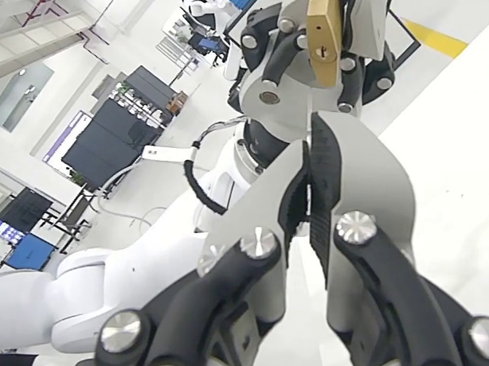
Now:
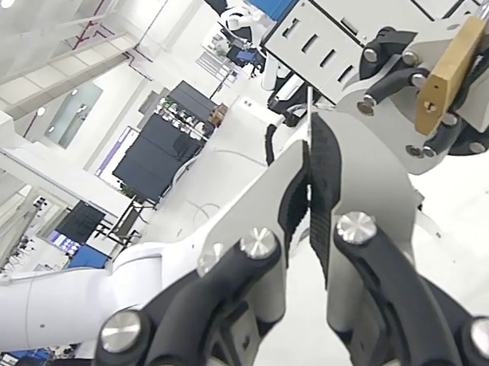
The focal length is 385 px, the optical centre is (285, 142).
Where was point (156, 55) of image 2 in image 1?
[113, 37]
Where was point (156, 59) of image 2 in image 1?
[113, 41]
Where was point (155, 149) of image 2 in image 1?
[109, 135]
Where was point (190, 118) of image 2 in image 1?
[148, 106]
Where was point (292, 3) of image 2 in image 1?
out of view
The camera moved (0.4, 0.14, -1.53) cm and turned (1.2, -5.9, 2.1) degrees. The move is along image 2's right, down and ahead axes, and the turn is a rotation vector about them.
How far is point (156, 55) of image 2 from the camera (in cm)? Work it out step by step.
Same point in image 1: (113, 37)
Lens distortion: small
With the camera's turn undone = (113, 37) rotated by (-1.2, 5.9, -2.1) degrees = (156, 55)
Parallax in x = 156 - 156 = 0 px, too small to triangulate
Depth ≈ 672.2 cm
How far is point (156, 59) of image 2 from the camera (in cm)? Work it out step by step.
Same point in image 1: (113, 41)
Lens distortion: small
With the camera's turn undone = (113, 41) rotated by (-1.2, 5.9, -2.1) degrees = (156, 59)
Parallax in x = 156 - 156 = 0 px, too small to triangulate
Depth ≈ 668.5 cm
